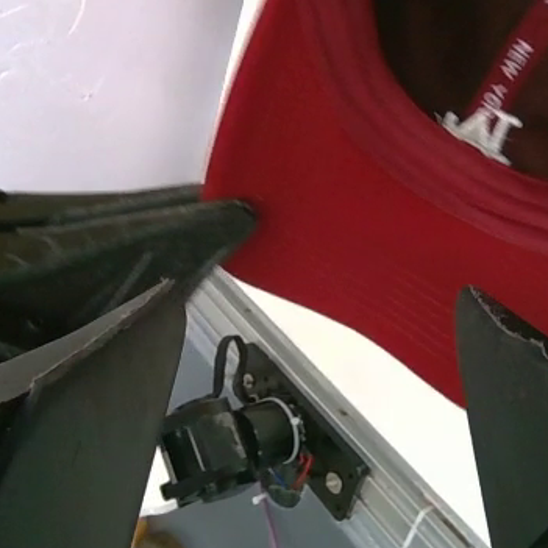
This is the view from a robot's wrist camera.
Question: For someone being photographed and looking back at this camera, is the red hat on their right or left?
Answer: Left.

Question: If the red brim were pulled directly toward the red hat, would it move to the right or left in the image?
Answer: Right.

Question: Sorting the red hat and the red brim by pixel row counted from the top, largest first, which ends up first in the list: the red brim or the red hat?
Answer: The red brim.

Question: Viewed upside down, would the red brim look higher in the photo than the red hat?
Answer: Yes.

